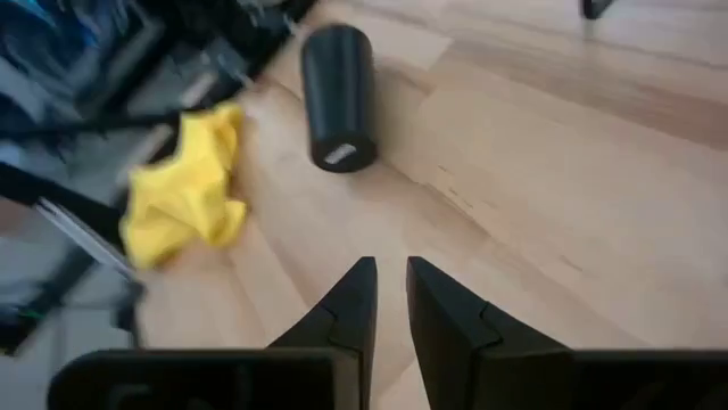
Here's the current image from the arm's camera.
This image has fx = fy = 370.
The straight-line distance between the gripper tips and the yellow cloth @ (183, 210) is 40.2 cm.
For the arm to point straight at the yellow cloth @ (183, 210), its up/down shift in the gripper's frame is 10.2 cm down.
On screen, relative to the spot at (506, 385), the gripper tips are higher.
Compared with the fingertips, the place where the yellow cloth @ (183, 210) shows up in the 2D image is higher.
